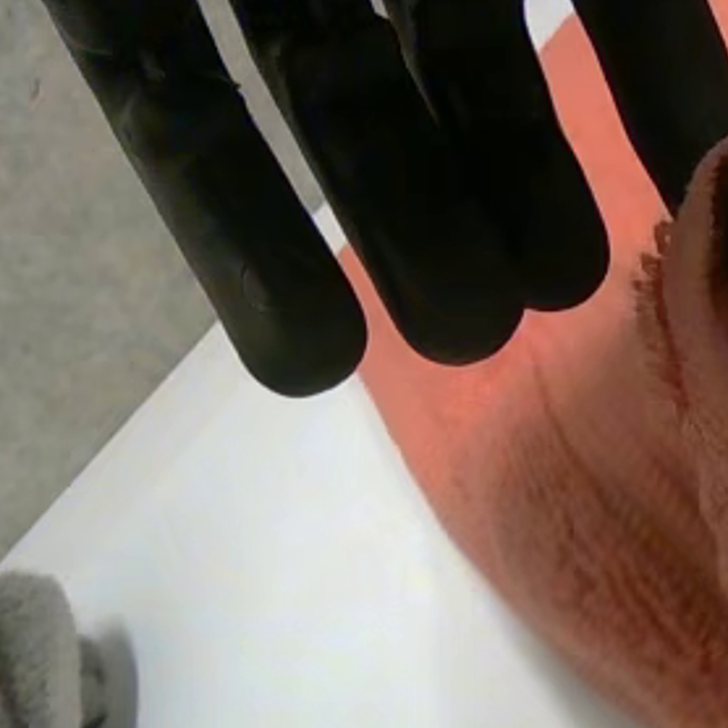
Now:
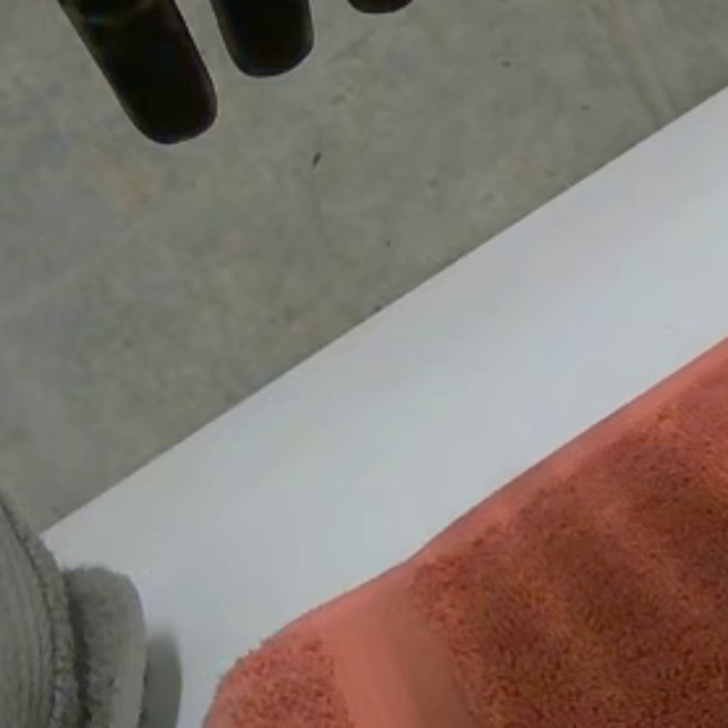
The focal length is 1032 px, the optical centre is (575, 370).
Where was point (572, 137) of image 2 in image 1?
hidden
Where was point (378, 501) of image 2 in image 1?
[304, 428]
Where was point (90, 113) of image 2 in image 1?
out of view
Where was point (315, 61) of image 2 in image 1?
out of view
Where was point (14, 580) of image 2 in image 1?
out of view
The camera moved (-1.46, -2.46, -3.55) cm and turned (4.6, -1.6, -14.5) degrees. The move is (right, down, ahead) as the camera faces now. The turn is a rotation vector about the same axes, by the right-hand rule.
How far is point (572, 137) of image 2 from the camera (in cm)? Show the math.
Match in image 1: hidden, so can't triangulate
Depth by eye: about 66.5 cm
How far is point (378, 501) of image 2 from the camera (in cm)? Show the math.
Match in image 1: (304, 428)
Lens distortion: small
With the camera's turn undone = (304, 428) rotated by (-4.6, 1.6, 14.5) degrees = (317, 444)
Shift in x = 317 - 378 = -61 px
Pixels from centre = 317 - 575 = -258 px
Depth = (focal length * move right - pixels from centre * move ahead) / shift = (1032 * (-1.46) - (-258) * (-3.55)) / (-61) = (-1506.72 - 915.9) / (-61) = -2422.62 / (-61) = 39.7 cm
